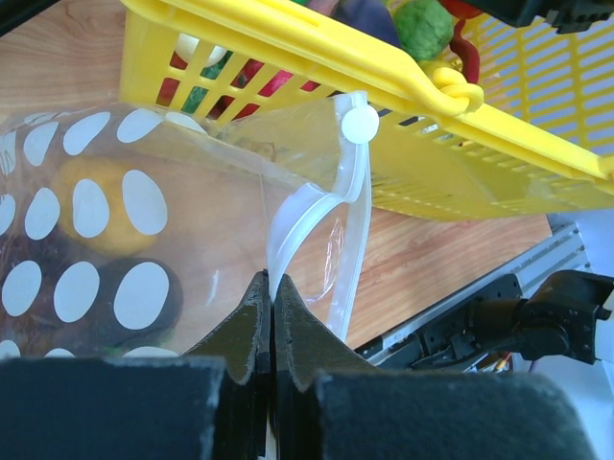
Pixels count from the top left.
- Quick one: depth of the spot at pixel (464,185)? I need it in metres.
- about 0.324 m
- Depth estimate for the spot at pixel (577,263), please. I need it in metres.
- about 0.695 m
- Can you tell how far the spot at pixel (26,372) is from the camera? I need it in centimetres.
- about 3.2 cm
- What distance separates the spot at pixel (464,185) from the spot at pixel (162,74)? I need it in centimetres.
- about 23.4 cm
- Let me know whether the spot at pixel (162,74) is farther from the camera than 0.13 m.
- yes
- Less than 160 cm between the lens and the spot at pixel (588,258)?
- yes
